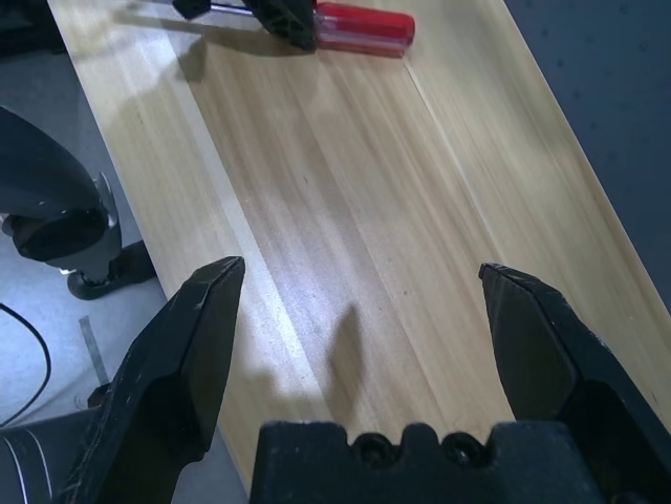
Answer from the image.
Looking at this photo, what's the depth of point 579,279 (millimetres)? 257 millimetres.
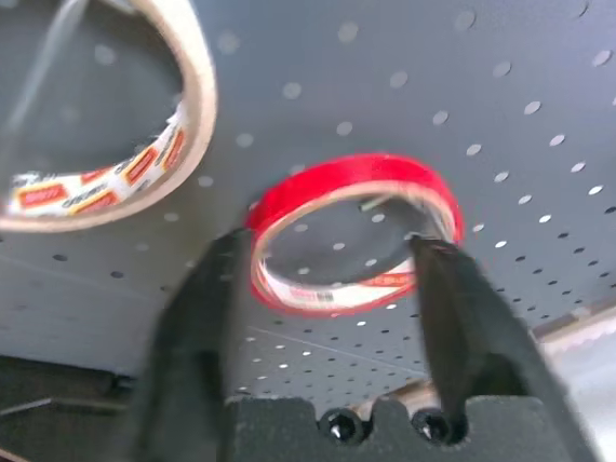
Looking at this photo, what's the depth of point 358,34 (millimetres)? 132 millimetres.
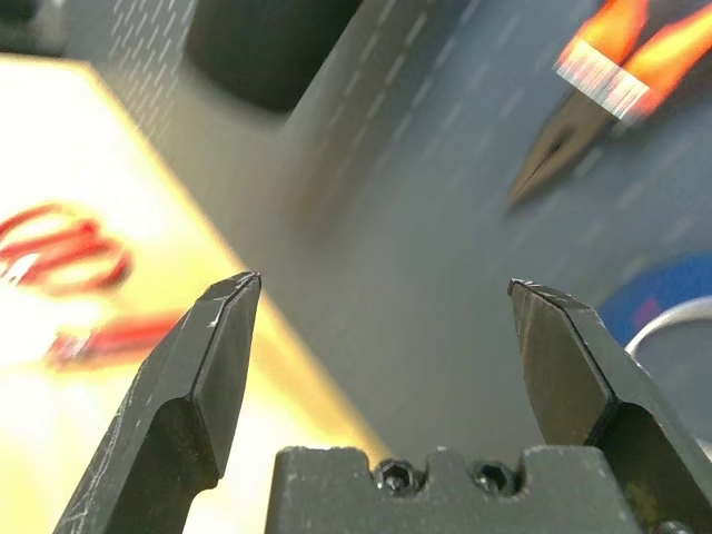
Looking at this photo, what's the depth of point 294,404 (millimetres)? 345 millimetres.
